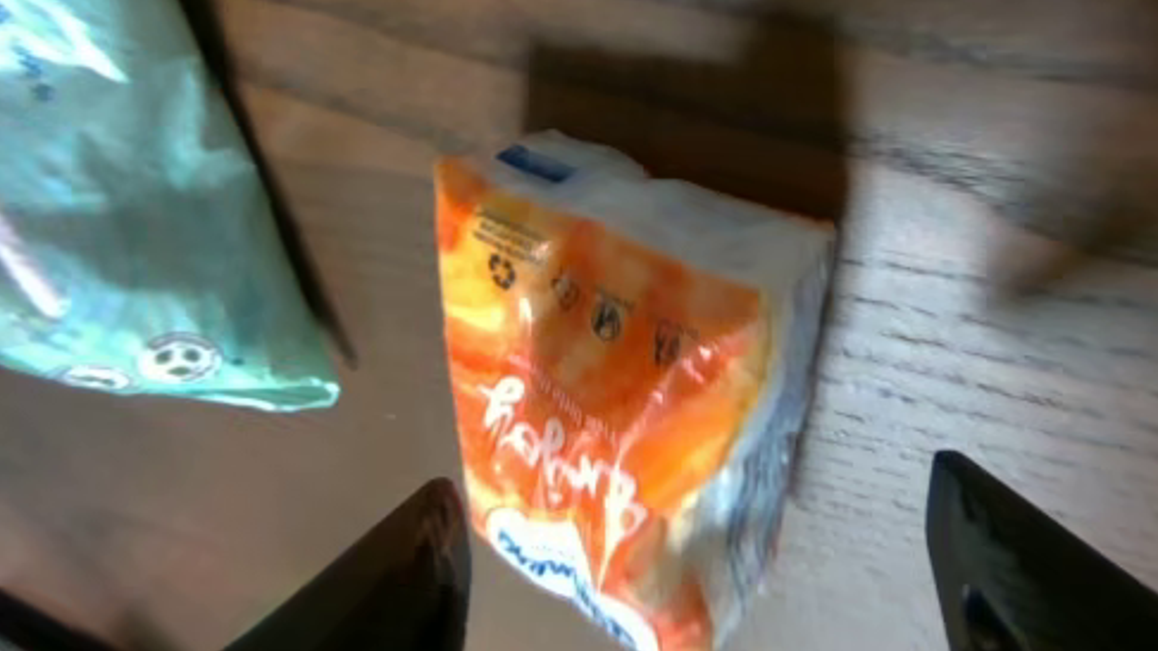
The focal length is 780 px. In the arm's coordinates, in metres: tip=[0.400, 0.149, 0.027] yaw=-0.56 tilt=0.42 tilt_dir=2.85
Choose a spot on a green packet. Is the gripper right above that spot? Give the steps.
Green packet: at (106, 277)
Where the gripper would land: (685, 507)
Offset right in the image: about -0.111 m
Offset up in the image: about 0.005 m
Image right, in the arm's axes = (cos(yaw), sin(yaw)) = (cos(-0.56), sin(-0.56)) = (0.847, -0.531)
Image up, in the arm's axes = (-sin(yaw), cos(yaw)) = (0.531, 0.847)
Move = offset right * image right + offset up * image up = -0.111 * (0.847, -0.531) + 0.005 * (0.531, 0.847) = (-0.091, 0.063) m
New position = tip + move = (0.400, 0.149) + (-0.091, 0.063) = (0.309, 0.212) m
Distance to move = sqrt((-0.091)^2 + 0.063^2) = 0.111 m
Lined up (within 0.02 m)? 0.111 >= 0.02, so no
